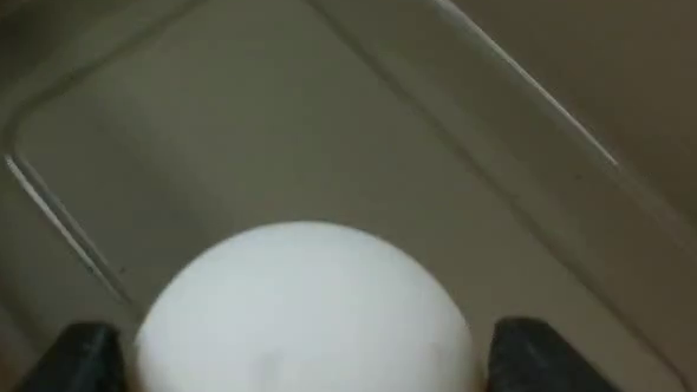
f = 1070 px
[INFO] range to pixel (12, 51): 29.2cm
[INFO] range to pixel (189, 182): 28.6cm
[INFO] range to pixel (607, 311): 29.5cm
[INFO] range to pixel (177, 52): 30.3cm
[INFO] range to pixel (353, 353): 10.6cm
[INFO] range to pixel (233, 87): 30.1cm
